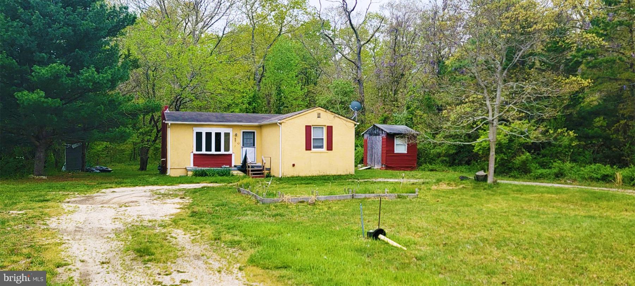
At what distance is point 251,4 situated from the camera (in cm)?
2861

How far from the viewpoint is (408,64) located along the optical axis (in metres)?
27.0

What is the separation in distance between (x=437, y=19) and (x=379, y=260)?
19.6 meters

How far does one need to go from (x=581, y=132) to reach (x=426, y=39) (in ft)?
30.9

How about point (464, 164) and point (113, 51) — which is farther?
point (464, 164)

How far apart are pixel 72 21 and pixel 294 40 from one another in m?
19.4

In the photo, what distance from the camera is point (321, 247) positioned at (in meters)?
5.51

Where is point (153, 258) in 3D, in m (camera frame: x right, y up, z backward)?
(-2.18, -1.54, -5.10)

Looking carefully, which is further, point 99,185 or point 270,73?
point 270,73

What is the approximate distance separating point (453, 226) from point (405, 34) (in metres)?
23.3

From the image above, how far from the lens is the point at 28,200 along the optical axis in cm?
980

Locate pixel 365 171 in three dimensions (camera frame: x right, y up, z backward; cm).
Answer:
(247, -147, -1986)

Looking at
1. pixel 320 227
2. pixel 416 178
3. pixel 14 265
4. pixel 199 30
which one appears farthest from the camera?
pixel 199 30

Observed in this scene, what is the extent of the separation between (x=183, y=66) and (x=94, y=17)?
6709mm

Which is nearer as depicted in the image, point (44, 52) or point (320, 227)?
point (320, 227)

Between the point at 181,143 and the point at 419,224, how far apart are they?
12844mm

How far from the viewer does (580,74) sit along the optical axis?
1695 centimetres

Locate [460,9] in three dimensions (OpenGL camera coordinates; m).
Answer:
(5.01, 4.70, -13.46)

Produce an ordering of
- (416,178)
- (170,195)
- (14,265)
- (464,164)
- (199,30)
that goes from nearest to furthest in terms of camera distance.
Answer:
(14,265) < (170,195) < (416,178) < (464,164) < (199,30)

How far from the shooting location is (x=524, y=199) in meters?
10.5

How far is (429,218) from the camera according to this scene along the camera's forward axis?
7711 mm

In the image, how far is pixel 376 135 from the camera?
21.9 meters

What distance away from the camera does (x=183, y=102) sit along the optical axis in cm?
2348
